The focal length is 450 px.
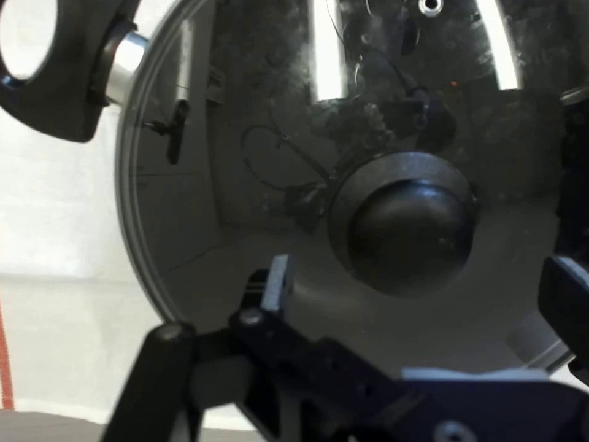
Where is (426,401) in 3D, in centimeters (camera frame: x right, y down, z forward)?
(2.4, 3.3, 7.9)

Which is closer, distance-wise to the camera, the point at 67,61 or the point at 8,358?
the point at 67,61

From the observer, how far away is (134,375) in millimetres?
99

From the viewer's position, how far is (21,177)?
344mm

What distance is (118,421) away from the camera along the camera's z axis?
0.287ft

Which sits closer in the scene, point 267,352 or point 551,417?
point 551,417

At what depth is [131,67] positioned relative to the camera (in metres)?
0.214

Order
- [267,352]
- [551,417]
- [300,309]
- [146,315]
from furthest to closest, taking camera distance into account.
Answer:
[146,315]
[300,309]
[267,352]
[551,417]

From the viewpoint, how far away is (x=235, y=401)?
119 mm

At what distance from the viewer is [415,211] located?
0.167m

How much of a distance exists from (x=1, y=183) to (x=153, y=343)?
0.993 ft

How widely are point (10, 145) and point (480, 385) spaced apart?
0.355 m

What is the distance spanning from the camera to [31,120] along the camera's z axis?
0.218 metres

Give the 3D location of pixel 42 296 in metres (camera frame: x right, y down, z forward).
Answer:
(-0.197, 0.060, 0.370)

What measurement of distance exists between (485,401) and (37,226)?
35.3 cm

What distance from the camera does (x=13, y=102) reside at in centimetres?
21.4

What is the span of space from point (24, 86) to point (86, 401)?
0.285 meters

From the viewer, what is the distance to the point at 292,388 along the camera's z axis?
0.312 feet

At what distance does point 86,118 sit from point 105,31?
0.042 meters

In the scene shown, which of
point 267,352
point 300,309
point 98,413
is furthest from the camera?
point 98,413

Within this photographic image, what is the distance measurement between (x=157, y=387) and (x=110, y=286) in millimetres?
292

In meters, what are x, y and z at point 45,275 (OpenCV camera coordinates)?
(-0.192, 0.043, 0.365)

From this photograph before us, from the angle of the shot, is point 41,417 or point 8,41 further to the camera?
point 41,417
